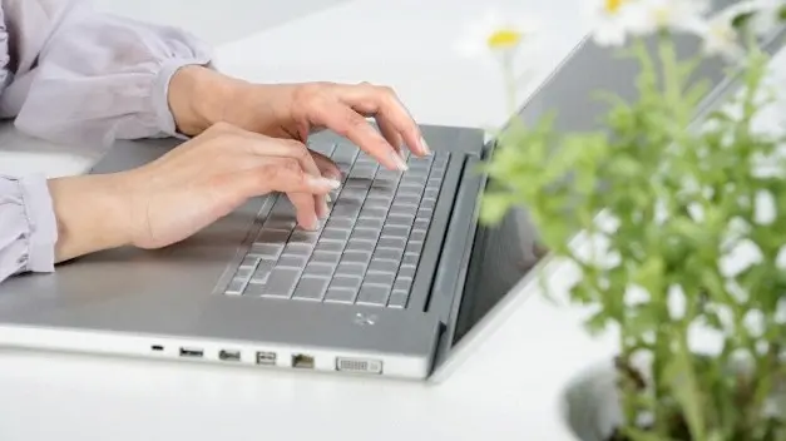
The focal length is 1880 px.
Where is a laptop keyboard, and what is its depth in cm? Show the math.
Location: (347, 236)
Edges: (227, 293), (445, 168)
Size in pixels = √((445 - 227)² + (293 - 168)²) = 251 px
True size ≈ 17.5 cm
Depth = focal length × true size / size in pixels = 1880 × 17.5 / 251 = 131.1 cm
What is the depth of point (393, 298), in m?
1.223
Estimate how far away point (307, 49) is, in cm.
181.1
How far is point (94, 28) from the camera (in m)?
1.659
